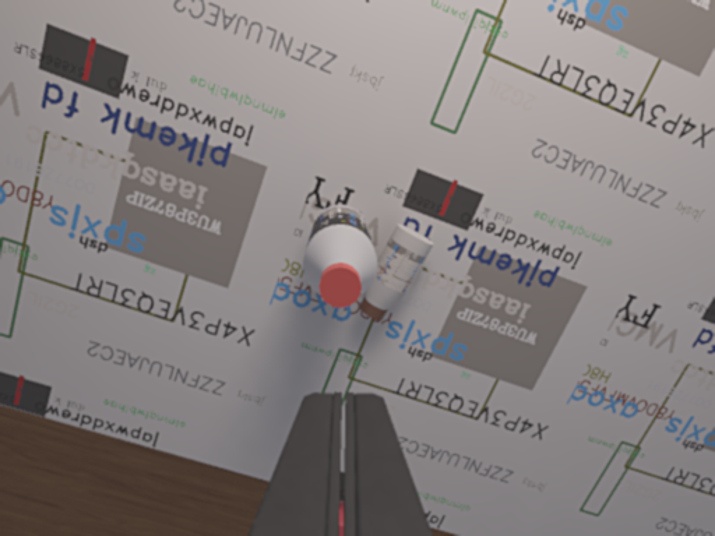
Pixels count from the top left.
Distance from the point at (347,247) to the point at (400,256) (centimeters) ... 12.7
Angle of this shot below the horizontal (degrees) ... 74
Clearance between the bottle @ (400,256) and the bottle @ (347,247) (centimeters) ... 1.6
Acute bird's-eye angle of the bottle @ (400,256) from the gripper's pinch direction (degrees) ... 63
